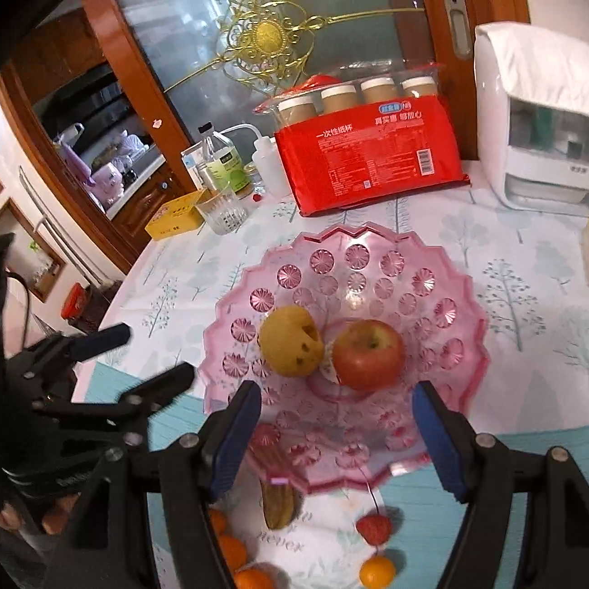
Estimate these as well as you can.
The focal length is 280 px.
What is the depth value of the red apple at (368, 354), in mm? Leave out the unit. 238
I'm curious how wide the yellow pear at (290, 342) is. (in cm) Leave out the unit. 6.0
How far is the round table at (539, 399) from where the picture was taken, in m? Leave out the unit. 0.213
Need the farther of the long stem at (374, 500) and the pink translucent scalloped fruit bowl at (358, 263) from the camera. pink translucent scalloped fruit bowl
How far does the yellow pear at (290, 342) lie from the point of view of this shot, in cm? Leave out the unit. 25.1
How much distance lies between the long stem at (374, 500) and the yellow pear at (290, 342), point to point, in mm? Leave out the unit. 169
